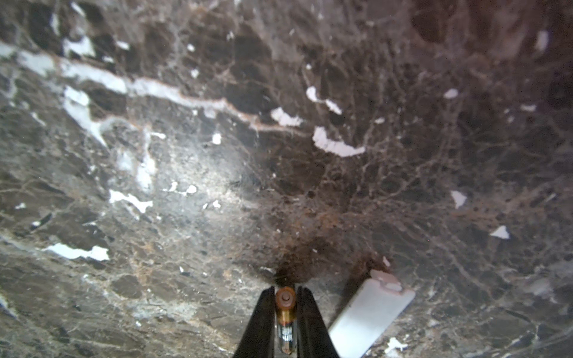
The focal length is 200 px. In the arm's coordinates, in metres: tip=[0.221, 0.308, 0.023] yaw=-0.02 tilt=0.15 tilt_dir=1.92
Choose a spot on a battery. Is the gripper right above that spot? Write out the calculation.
Battery: pixel (285, 294)
Where the gripper would land: (281, 300)
Gap right in the image ~ 0.001 m
Gap up in the image ~ 0.007 m
Image right, in the arm's axes = (cos(yaw), sin(yaw)) = (cos(-0.02), sin(-0.02)) = (1.000, -0.020)
Image up, in the arm's axes = (-sin(yaw), cos(yaw)) = (0.020, 1.000)
Move = gap right * image right + gap up * image up = 0.001 * (1.000, -0.020) + 0.007 * (0.020, 1.000) = (0.001, 0.007) m
New position = tip + move = (0.221, 0.308) + (0.001, 0.007) = (0.222, 0.315) m
Length of the move = sqrt(0.001**2 + 0.007**2) = 0.007 m
Lined up (within 0.02 m)? 0.007 < 0.02, so yes
